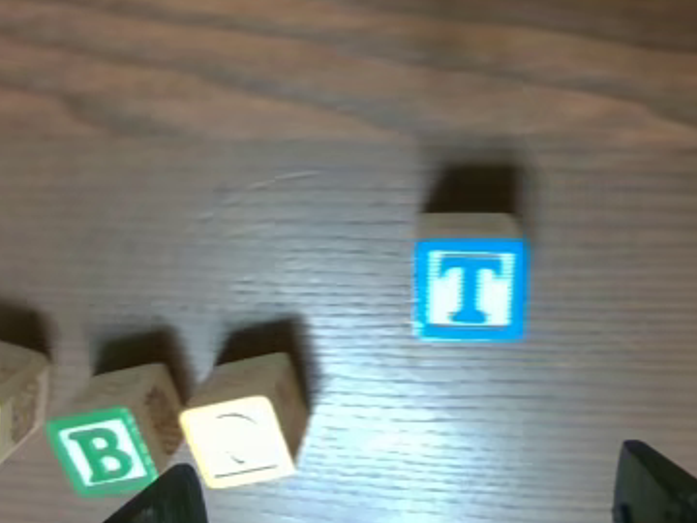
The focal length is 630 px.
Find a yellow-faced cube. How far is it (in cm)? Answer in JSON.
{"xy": [246, 415], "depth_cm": 19.2}
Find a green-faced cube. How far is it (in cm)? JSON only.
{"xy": [117, 436], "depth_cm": 19.7}
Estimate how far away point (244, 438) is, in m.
0.194
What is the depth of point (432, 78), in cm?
18.5
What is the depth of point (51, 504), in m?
0.246
